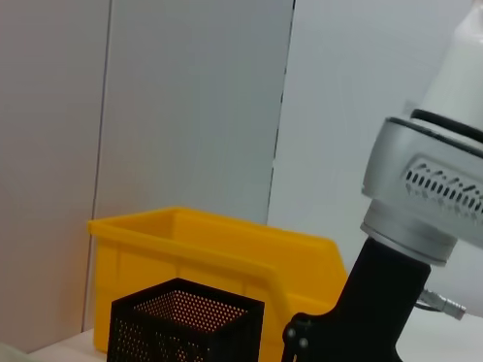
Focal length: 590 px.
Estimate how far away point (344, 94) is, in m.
0.87
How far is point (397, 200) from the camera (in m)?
0.31
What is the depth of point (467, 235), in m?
0.30
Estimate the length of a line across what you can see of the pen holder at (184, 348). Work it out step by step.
Physical span ~ 9.8 cm
Edges: (107, 344), (258, 357)
Span in the image = sqrt((258 - 107)**2 + (357 - 344)**2) = 152 px
